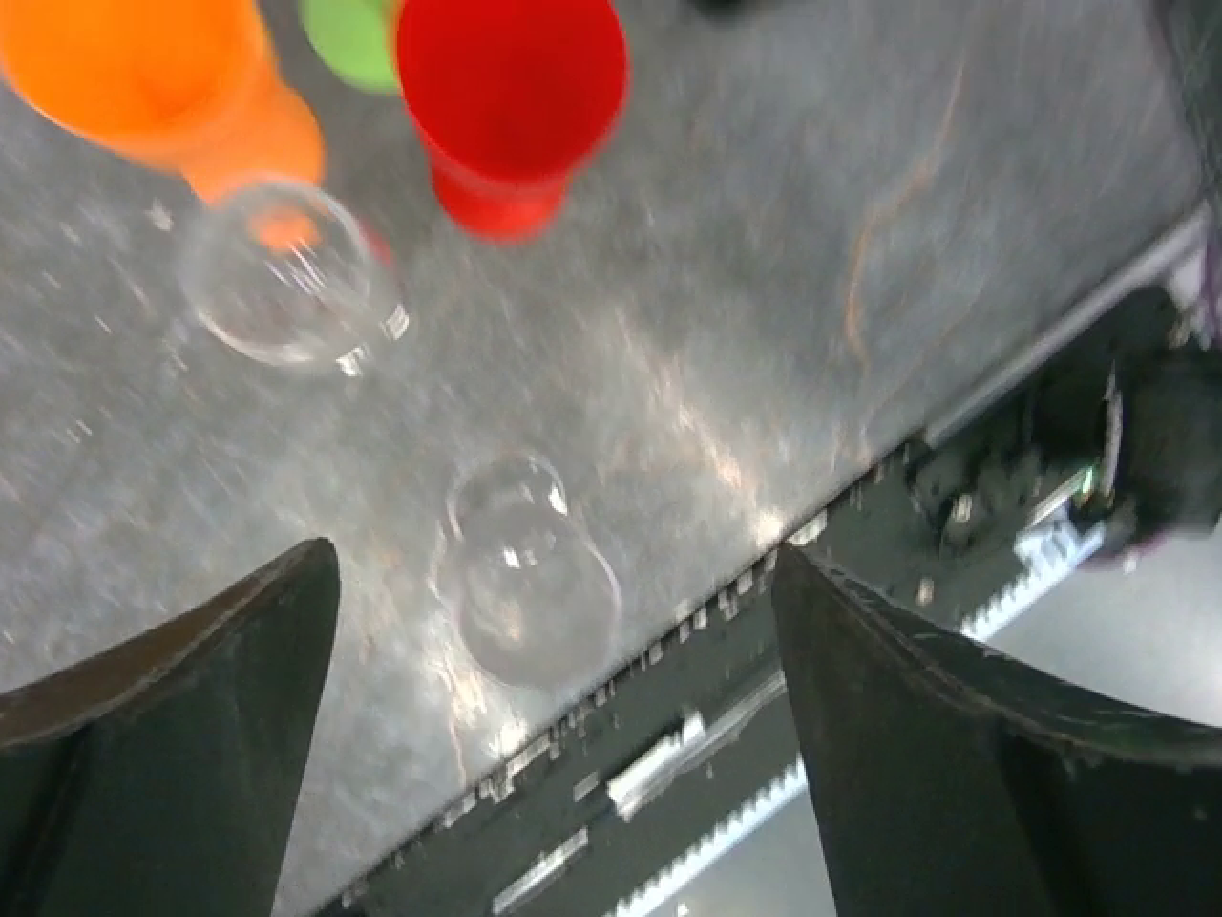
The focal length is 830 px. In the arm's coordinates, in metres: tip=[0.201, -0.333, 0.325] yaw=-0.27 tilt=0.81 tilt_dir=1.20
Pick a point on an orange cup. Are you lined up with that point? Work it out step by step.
Orange cup: pixel (149, 71)
Where the gripper would land, going straight down: (504, 453)
Error right in the picture ≈ -0.136 m
Error up in the picture ≈ 0.155 m
Picture right, in the arm's axes = (cos(yaw), sin(yaw)) = (cos(-0.27), sin(-0.27)) = (0.964, -0.267)
Picture up, in the arm's axes = (-sin(yaw), cos(yaw)) = (0.267, 0.964)
Move = error right × picture right + error up × picture up = -0.136 × (0.964, -0.267) + 0.155 × (0.267, 0.964) = (-0.090, 0.186) m
Goal = tip + move = (0.201, -0.333) + (-0.090, 0.186) = (0.111, -0.147) m
Length of the move = √((-0.090)² + 0.186²) = 0.207 m
Lined up (within 0.02 m)? 0.207 ≥ 0.02, so no
